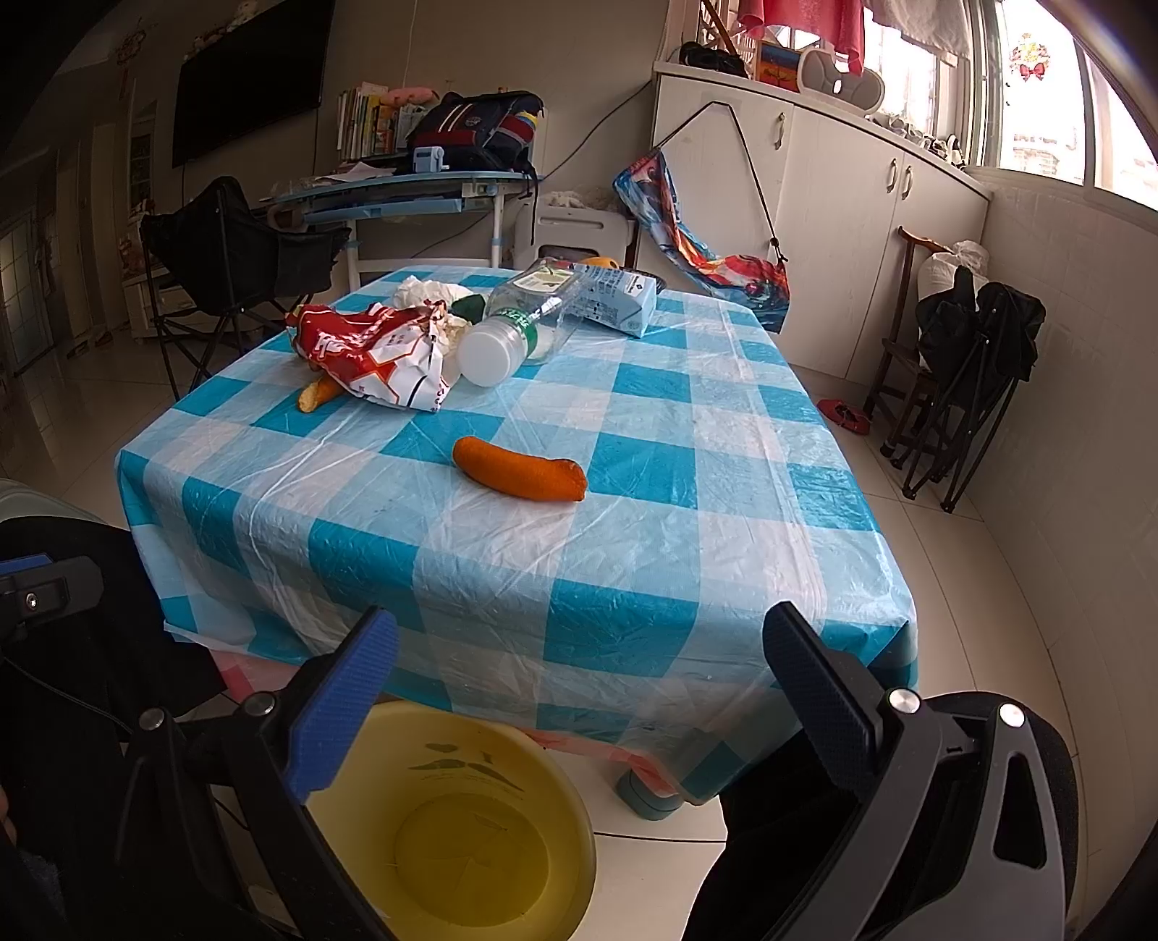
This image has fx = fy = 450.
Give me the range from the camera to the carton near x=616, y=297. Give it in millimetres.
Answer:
Around 371 millimetres.
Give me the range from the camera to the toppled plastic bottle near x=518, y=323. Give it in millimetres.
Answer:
Around 278 millimetres.
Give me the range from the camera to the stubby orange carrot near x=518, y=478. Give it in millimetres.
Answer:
Around 199 millimetres.
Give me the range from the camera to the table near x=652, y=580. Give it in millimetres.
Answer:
Around 169 millimetres.
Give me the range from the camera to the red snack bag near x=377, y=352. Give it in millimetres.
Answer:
Around 238 millimetres.
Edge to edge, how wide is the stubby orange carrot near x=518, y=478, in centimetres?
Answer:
I'd put it at 2.0 centimetres.
